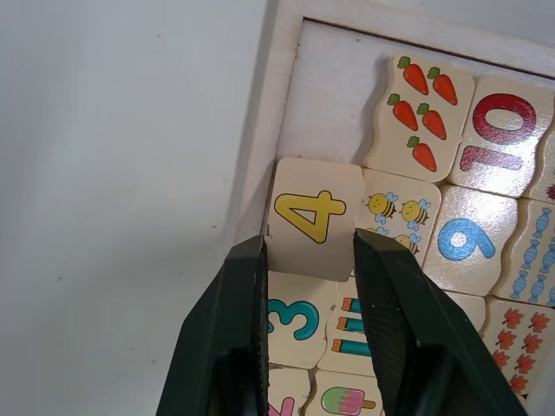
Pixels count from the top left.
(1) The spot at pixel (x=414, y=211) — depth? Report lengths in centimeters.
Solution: 11.1
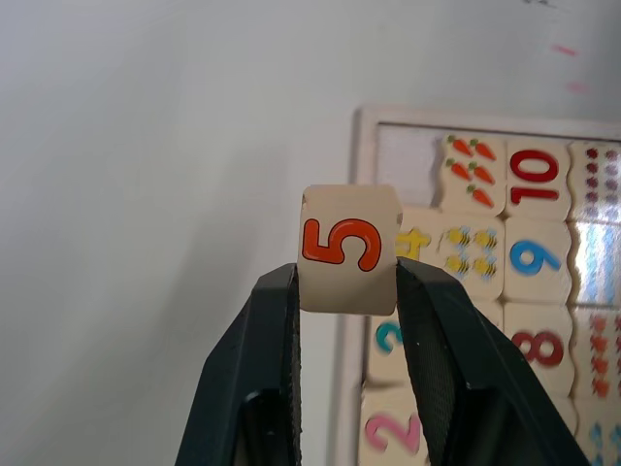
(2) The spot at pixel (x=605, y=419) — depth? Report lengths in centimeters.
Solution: 14.8
